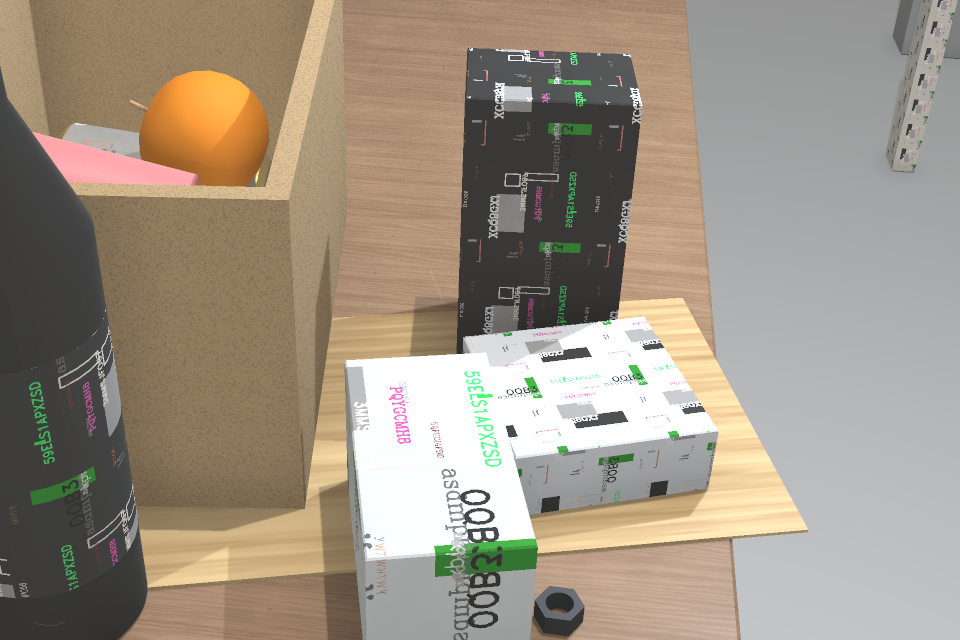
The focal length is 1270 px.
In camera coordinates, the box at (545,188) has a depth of 66.3 cm.
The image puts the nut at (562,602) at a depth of 56.9 cm.
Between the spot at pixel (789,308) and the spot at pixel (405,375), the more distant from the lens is the spot at pixel (789,308).
